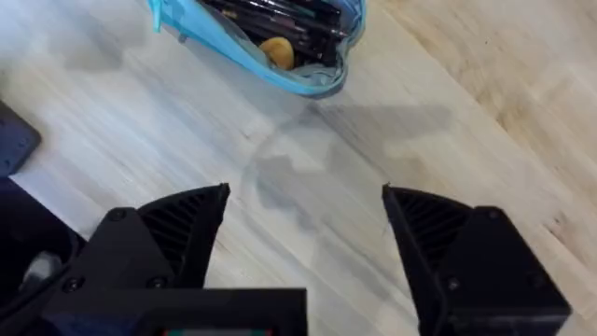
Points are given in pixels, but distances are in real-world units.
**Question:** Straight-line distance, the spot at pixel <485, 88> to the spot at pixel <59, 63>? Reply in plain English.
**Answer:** Just about 49.1 centimeters.

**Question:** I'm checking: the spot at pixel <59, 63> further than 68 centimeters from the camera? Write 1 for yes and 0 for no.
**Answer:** 0

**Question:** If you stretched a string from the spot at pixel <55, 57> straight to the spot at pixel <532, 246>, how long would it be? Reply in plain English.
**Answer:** About 61.0 centimeters, straight-line.

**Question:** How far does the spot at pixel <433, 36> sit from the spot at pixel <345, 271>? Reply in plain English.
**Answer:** It comes to 29.5 centimeters.

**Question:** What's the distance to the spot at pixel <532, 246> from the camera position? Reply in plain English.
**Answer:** 41.6 centimeters.

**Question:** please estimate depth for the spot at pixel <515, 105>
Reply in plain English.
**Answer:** I'd say 38.9 centimeters.

